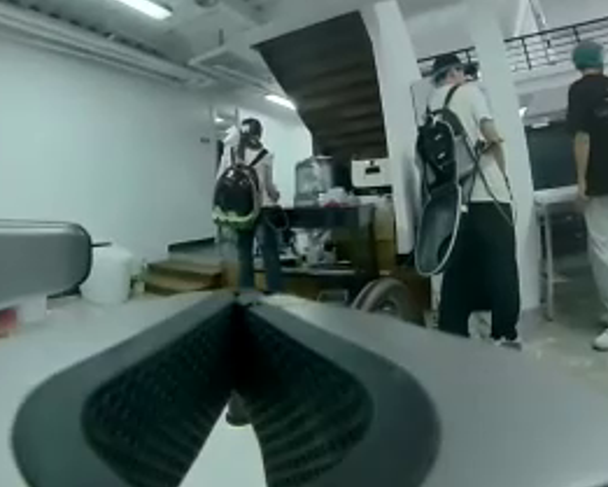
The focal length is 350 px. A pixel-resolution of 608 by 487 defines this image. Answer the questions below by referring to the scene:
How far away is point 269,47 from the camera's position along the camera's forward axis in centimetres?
358.3

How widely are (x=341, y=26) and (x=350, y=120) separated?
136.6cm

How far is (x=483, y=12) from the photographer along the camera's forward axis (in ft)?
7.391

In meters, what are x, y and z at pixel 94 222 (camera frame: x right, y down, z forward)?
(-2.114, -0.104, 3.259)

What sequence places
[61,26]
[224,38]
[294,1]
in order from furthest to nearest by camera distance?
[224,38]
[294,1]
[61,26]

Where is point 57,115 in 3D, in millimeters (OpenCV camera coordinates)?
(-2387, -1105, 2722)

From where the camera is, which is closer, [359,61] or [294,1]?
[294,1]

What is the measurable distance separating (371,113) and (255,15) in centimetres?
199.8

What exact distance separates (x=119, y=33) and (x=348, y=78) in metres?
2.745

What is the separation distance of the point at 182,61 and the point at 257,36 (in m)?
1.325

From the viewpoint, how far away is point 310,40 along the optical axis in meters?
3.471

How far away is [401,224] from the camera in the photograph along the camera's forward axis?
308.5 cm

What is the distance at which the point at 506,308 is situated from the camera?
1900 mm

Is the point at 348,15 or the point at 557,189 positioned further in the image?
the point at 348,15

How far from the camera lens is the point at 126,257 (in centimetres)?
305.6

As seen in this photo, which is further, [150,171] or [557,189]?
[150,171]

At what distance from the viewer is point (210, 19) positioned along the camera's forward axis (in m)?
3.031

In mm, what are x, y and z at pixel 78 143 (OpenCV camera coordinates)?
(-2255, -884, 2974)

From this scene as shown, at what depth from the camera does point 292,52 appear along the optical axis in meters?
3.629

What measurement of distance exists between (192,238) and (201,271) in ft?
3.634

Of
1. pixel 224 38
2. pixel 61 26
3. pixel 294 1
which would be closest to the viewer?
pixel 61 26

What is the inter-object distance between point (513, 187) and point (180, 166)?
366.8cm

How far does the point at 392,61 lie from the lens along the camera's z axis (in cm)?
318.3
